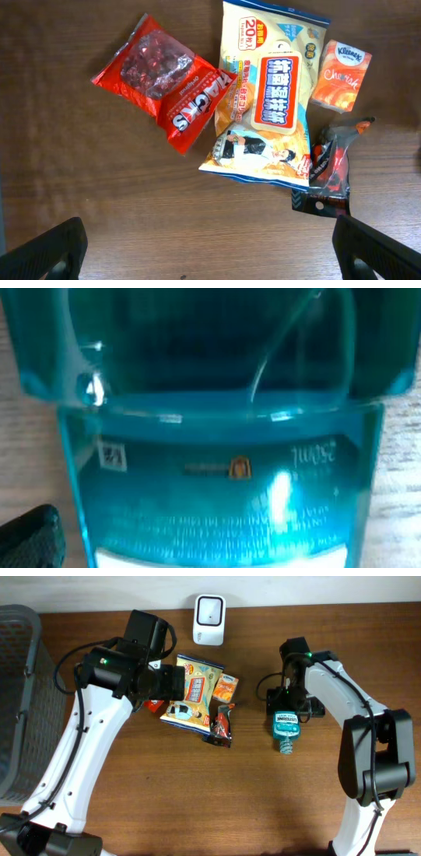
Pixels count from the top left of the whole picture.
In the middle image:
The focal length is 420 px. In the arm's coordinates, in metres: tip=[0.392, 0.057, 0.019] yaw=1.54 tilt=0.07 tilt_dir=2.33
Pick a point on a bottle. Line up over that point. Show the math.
Bottle: at (216, 391)
Where the gripper would land: (262, 530)
Offset right in the picture: about -0.008 m
Offset up in the picture: about 0.039 m
Picture right, in the arm's axes = (cos(yaw), sin(yaw)) = (cos(1.54), sin(1.54)) = (0.031, 1.000)
Picture up, in the arm's axes = (-sin(yaw), cos(yaw)) = (-1.000, 0.031)
Move = offset right * picture right + offset up * picture up = -0.008 * (0.031, 1.000) + 0.039 * (-1.000, 0.031) = (-0.039, -0.007) m
Target = tip + move = (0.392, 0.057) + (-0.039, -0.007) = (0.353, 0.050) m
Length of the move = sqrt((-0.039)^2 + (-0.007)^2) = 0.040 m
Lined up to begin with (within 0.02 m)? 0.040 >= 0.02, so no
